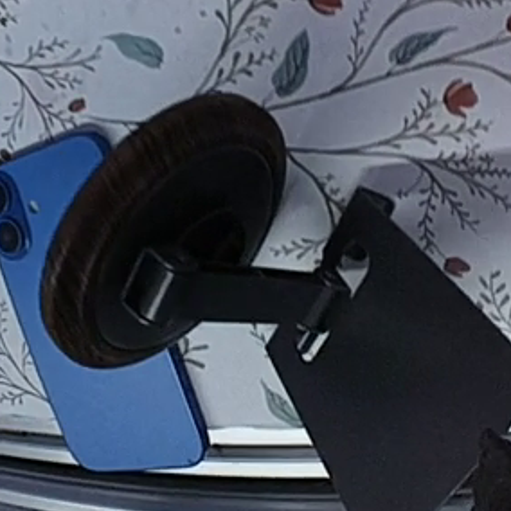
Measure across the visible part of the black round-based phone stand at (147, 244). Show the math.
Actual span ≈ 8.6 cm
Opposite edges: (59, 347), (263, 110)
Span in pixels = √((263 − 59)² + (347 − 110)²) = 313 px
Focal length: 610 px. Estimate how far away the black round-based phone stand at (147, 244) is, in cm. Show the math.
Depth = focal length × actual span / span in pixels = 610 × 8.6 / 313 = 16.8 cm
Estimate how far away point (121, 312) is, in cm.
15.8
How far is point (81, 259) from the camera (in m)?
0.144
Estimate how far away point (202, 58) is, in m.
0.220
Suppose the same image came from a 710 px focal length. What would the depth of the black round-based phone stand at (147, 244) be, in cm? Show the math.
Depth = focal length × actual span / span in pixels = 710 × 8.6 / 313 = 19.5 cm
